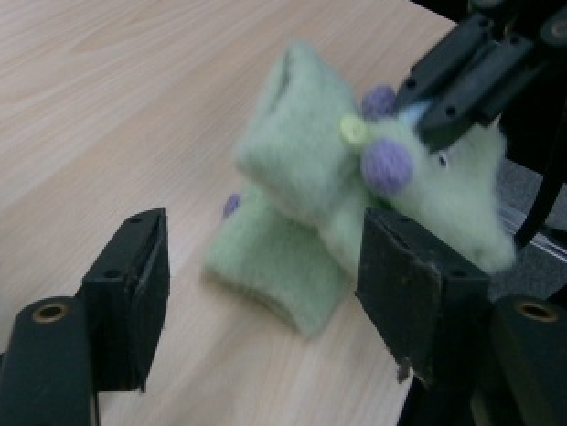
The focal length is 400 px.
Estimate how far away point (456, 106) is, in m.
0.12
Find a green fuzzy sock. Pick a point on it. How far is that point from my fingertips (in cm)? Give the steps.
Where the fingertips would meet: at (268, 234), depth ≈ 11.4 cm
Green fuzzy sock: at (267, 258), depth ≈ 16.9 cm
Ahead = object depth - fingertip depth = 16.9 - 11.4 = 5.5 cm
Right of the fingertips ≈ 0.5 cm
Down from the fingertips ≈ 1.4 cm
Straight-line distance = √(ahead² + right² + down²) = √(5.5² + 0.5² + 1.4²) = 5.7 cm
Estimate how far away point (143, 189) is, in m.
0.20
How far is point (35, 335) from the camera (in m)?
0.06
